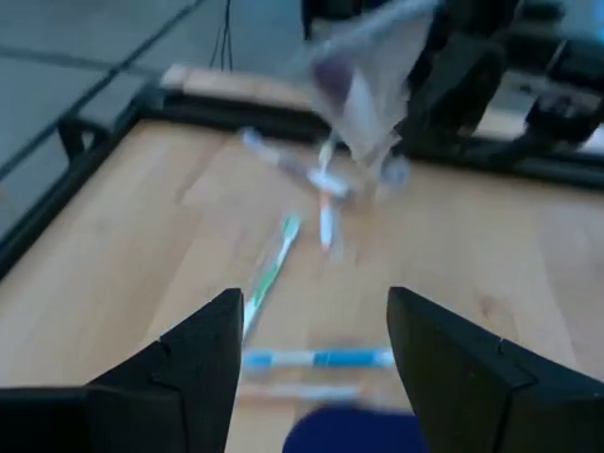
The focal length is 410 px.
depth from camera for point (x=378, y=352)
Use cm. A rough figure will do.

About 35cm from the camera.

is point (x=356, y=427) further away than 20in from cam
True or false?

False

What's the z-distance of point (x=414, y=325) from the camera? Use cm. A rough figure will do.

Looks like 9cm.

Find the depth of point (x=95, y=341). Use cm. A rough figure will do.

Looks like 34cm.

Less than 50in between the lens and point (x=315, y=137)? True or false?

True

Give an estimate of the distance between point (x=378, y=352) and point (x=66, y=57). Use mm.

Around 3021mm, point to point.

